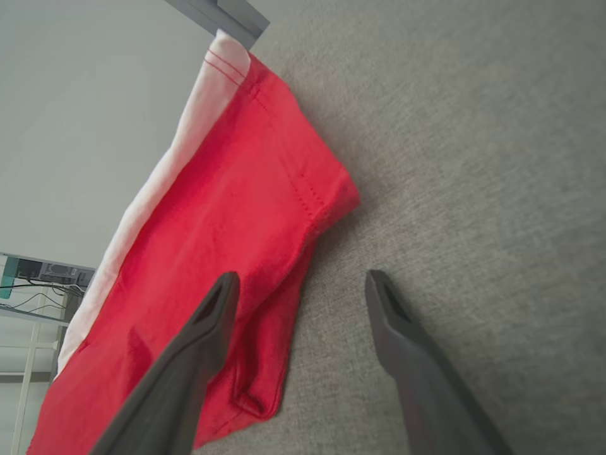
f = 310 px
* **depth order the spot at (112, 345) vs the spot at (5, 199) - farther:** The spot at (5, 199).
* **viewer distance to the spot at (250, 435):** 13.5 centimetres.
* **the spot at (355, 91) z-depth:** 14.6 centimetres.
